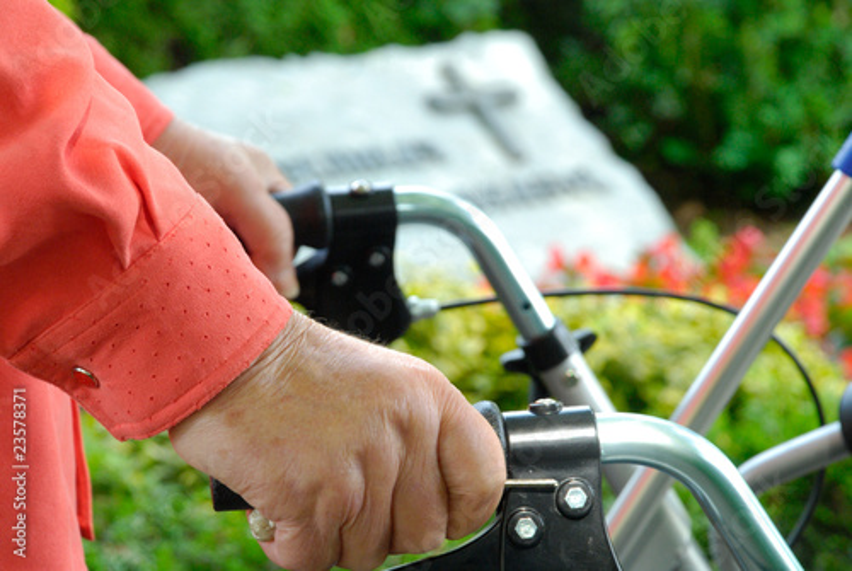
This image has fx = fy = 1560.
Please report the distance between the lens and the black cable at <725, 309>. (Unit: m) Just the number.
0.825
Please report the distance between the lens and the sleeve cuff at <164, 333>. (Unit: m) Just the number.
0.544
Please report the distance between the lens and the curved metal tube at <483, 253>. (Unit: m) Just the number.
0.751
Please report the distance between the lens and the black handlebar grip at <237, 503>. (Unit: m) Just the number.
0.560
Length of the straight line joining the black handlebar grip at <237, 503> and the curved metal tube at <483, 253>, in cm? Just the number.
23.3
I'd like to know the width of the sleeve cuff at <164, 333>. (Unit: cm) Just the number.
5.3
